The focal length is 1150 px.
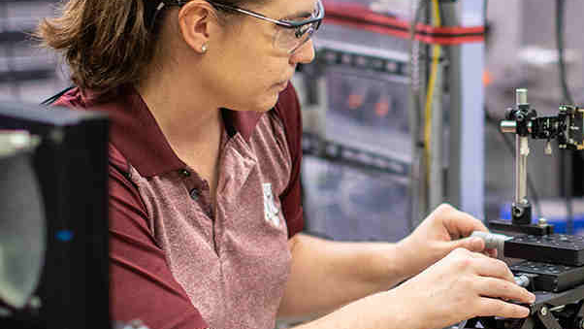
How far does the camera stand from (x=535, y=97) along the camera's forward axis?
14.3ft

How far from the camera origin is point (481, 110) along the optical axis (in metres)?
2.45

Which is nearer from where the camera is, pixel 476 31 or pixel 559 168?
pixel 476 31

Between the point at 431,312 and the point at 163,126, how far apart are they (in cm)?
49

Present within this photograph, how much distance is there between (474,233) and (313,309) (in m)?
0.39

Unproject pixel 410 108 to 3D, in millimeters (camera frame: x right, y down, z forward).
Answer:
(259, -123, 2505)

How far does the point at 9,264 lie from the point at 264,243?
2.60 feet

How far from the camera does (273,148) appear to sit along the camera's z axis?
1911 mm

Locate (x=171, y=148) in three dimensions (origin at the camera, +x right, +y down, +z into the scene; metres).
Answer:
(-0.17, -0.02, 1.66)

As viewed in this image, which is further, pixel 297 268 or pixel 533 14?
pixel 533 14

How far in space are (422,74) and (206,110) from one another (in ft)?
2.79

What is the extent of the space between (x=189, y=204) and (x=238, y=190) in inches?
4.7

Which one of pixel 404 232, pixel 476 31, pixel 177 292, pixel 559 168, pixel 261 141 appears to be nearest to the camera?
pixel 177 292

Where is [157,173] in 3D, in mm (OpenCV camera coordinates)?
(-189, 12, 1628)

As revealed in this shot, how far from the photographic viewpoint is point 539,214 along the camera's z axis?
2966mm

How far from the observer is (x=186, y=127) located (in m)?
1.72

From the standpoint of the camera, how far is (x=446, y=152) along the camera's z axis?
96.3 inches

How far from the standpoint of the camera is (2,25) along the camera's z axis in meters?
4.36

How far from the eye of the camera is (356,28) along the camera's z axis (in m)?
2.98

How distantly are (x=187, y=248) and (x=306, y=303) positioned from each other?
1.26 ft

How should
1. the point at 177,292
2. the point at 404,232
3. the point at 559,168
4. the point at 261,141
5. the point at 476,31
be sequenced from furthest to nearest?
the point at 559,168 > the point at 404,232 > the point at 476,31 > the point at 261,141 > the point at 177,292

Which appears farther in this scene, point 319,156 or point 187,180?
point 319,156

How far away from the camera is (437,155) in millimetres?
2448
